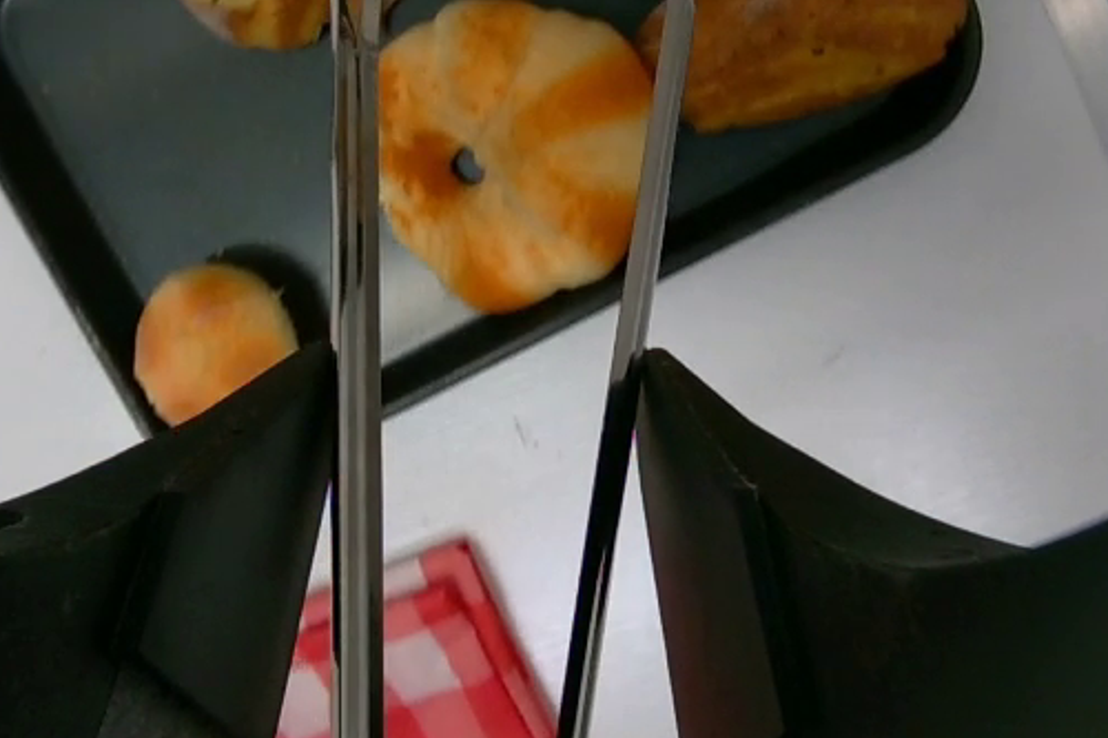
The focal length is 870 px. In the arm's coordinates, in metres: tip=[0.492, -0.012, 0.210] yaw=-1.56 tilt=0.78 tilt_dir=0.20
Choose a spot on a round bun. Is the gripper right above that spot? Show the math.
Round bun: at (530, 89)
Where the gripper would land: (585, 263)
Gap right in the picture ≈ -0.016 m
Gap up in the picture ≈ 0.057 m
Picture right, in the arm's axes = (cos(yaw), sin(yaw)) = (cos(-1.56), sin(-1.56)) = (0.011, -1.000)
Picture up, in the arm's axes = (-sin(yaw), cos(yaw)) = (1.000, 0.011)
Move = gap right × picture right + gap up × picture up = -0.016 × (0.011, -1.000) + 0.057 × (1.000, 0.011) = (0.057, 0.017) m
Goal = tip + move = (0.492, -0.012) + (0.057, 0.017) = (0.549, 0.005) m
Length of the move = √(0.057² + 0.017²) = 0.059 m
Lined up (within 0.02 m)? 0.059 ≥ 0.02, so no
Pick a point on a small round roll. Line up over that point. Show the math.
Small round roll: at (216, 326)
Where the gripper would land: (585, 263)
Gap right in the picture ≈ -0.136 m
Gap up in the picture ≈ -0.028 m
Picture right, in the arm's axes = (cos(yaw), sin(yaw)) = (cos(-1.56), sin(-1.56)) = (0.011, -1.000)
Picture up, in the arm's axes = (-sin(yaw), cos(yaw)) = (1.000, 0.011)
Move = gap right × picture right + gap up × picture up = -0.136 × (0.011, -1.000) + (-0.028) × (1.000, 0.011) = (-0.029, 0.136) m
Goal = tip + move = (0.492, -0.012) + (-0.029, 0.136) = (0.463, 0.124) m
Length of the move = √((-0.029)² + 0.136²) = 0.139 m
Already lined up (within 0.02 m)? 0.139 ≥ 0.02, so no
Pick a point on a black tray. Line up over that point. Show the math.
Black tray: at (151, 149)
Where the gripper would land: (585, 263)
Gap right in the picture ≈ -0.183 m
Gap up in the picture ≈ 0.038 m
Picture right, in the arm's axes = (cos(yaw), sin(yaw)) = (cos(-1.56), sin(-1.56)) = (0.011, -1.000)
Picture up, in the arm's axes = (-sin(yaw), cos(yaw)) = (1.000, 0.011)
Move = gap right × picture right + gap up × picture up = -0.183 × (0.011, -1.000) + 0.038 × (1.000, 0.011) = (0.036, 0.183) m
Goal = tip + move = (0.492, -0.012) + (0.036, 0.183) = (0.528, 0.171) m
Length of the move = √(0.036² + 0.183²) = 0.187 m
Already lined up (within 0.02 m)? 0.187 ≥ 0.02, so no
